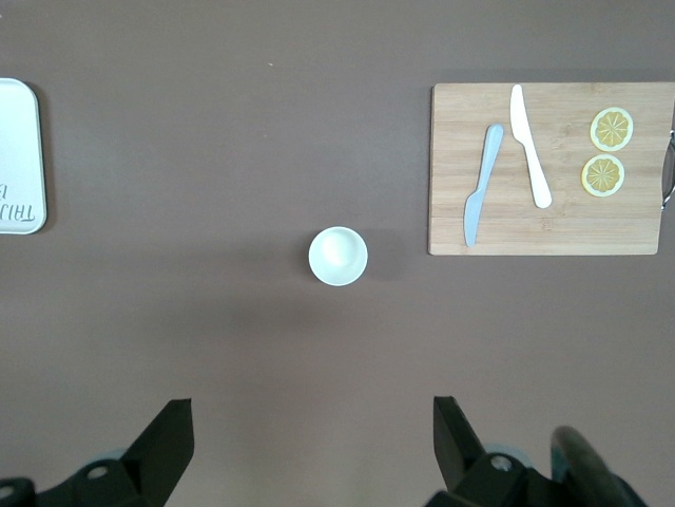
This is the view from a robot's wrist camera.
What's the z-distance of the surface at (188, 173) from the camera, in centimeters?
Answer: 59.6 centimeters
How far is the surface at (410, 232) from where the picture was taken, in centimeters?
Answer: 60.2 centimeters
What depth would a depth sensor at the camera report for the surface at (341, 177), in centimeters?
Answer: 59.3 centimeters
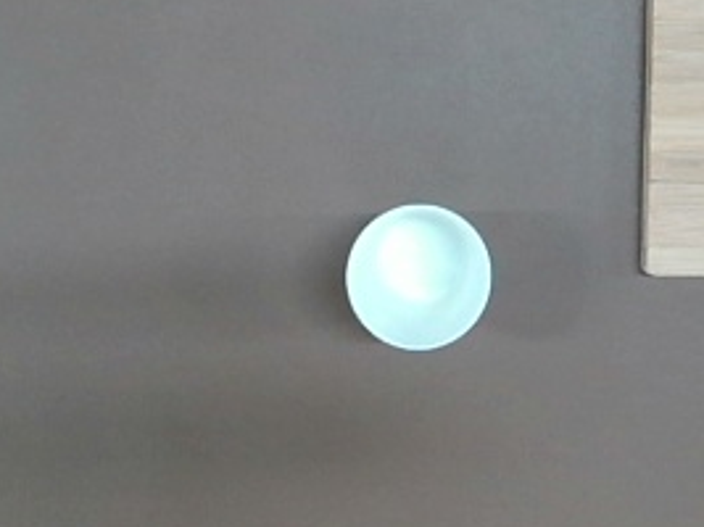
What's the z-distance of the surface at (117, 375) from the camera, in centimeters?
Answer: 63.7 centimeters
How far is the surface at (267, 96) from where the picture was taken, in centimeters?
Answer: 61.0 centimeters
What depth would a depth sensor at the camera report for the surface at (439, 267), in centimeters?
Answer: 57.7 centimeters
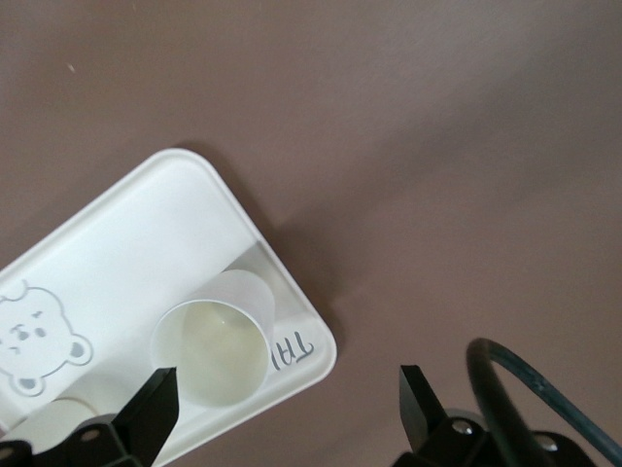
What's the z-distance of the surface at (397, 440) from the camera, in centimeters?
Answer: 33.9 centimeters
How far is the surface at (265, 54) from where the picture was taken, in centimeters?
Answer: 26.4 centimeters
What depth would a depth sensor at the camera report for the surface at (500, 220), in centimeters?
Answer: 28.4 centimeters
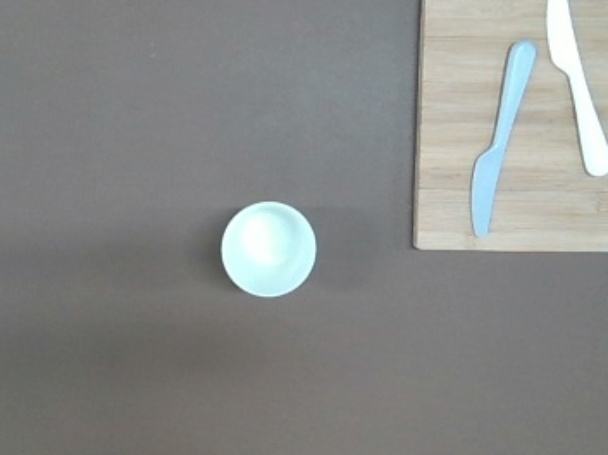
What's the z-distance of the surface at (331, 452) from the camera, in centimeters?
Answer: 63.8 centimeters
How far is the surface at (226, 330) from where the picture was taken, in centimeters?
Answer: 62.2 centimeters
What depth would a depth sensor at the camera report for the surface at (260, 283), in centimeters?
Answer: 55.2 centimeters
